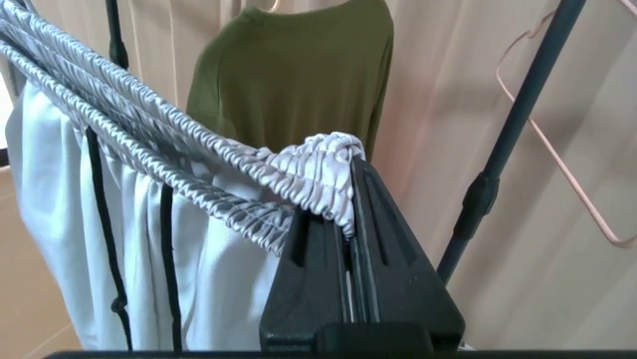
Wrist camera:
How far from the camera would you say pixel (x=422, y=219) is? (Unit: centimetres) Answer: 76.2 cm
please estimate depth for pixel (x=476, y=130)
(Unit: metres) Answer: 0.612 m
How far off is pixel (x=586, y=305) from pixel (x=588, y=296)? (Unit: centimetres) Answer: 2.7 cm
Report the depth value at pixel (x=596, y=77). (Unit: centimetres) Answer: 50.9 cm
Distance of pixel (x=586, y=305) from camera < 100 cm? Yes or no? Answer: yes
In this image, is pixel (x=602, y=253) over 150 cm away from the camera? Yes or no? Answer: no
